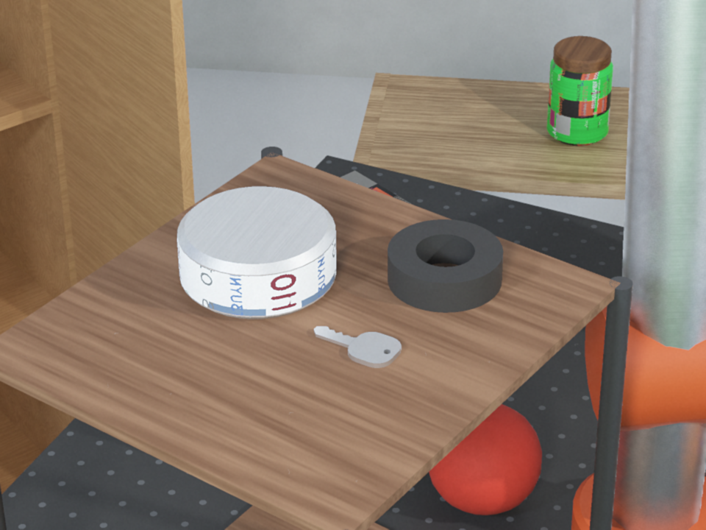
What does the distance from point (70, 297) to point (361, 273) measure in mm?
158

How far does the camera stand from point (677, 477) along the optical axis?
1.203 meters

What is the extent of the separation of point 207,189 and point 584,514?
2167 mm

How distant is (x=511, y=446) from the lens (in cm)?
126.2

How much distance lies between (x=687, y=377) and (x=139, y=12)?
1.049m

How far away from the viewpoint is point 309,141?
349.0cm

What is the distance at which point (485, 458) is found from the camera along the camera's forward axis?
1257mm

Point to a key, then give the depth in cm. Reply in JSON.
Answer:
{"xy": [365, 347], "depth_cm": 100.8}

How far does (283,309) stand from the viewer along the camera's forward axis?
103.0 centimetres

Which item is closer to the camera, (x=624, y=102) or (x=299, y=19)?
(x=624, y=102)

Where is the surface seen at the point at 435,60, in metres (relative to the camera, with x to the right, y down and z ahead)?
(0.154, -0.381, 3.646)

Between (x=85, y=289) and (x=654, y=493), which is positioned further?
(x=654, y=493)

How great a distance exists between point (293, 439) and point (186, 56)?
2.816 meters

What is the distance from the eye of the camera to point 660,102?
1087mm

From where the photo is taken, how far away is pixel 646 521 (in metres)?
1.223

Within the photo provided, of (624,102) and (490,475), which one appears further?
(624,102)

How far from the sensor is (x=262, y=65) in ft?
12.139

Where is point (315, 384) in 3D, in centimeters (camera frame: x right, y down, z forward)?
(-1.9, 6.0, 98.7)
